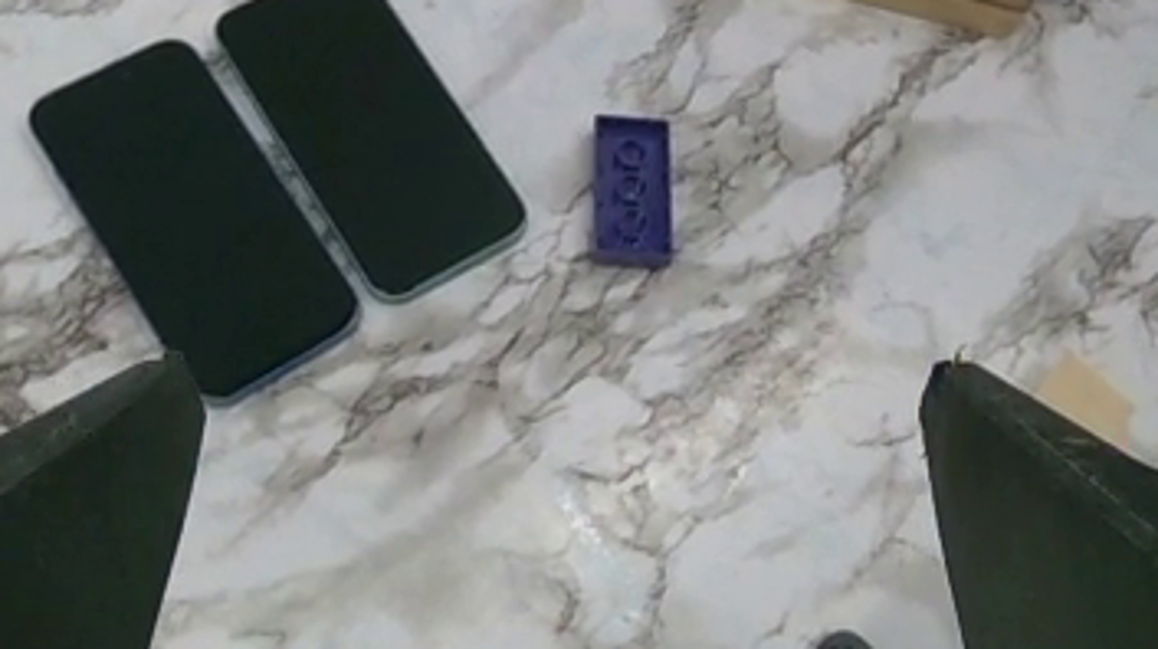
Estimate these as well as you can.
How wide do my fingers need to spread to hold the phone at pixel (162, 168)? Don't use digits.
seven centimetres
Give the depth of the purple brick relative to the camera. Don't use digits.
fifty-two centimetres
